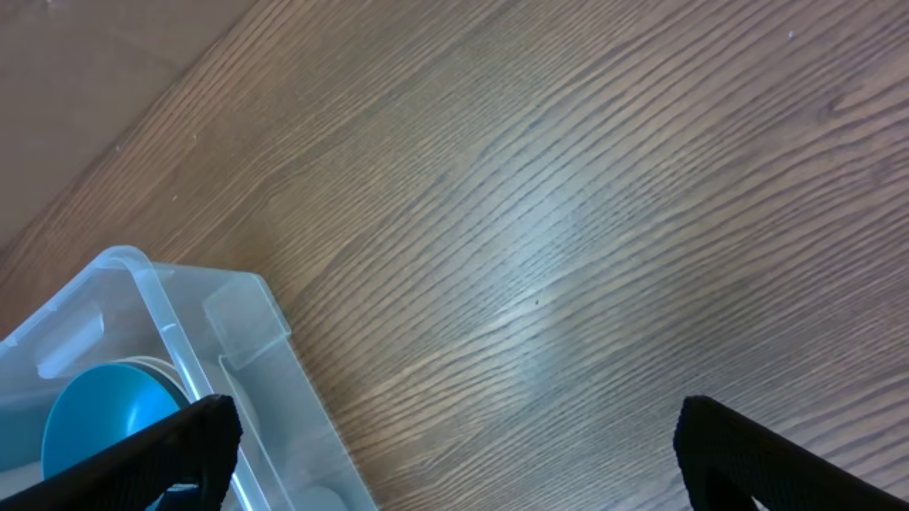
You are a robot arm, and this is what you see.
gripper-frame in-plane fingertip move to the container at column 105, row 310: Left by 27 cm / down by 12 cm.
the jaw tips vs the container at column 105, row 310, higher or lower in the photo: Lower.
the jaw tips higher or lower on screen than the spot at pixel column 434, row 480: Higher.
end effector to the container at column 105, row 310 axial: 23 cm.
